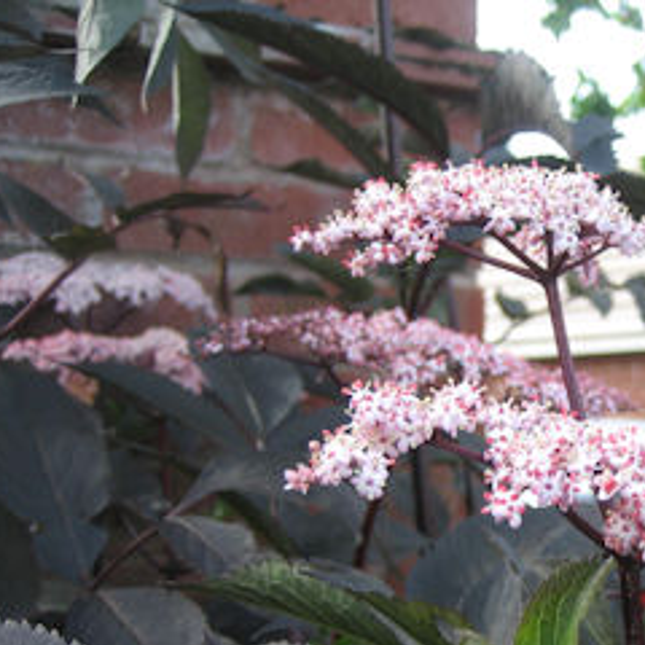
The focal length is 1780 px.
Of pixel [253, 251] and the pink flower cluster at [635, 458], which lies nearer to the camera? The pink flower cluster at [635, 458].
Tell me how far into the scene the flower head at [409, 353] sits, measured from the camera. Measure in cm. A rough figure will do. ~51 cm.
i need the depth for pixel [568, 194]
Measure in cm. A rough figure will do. ~48 cm.
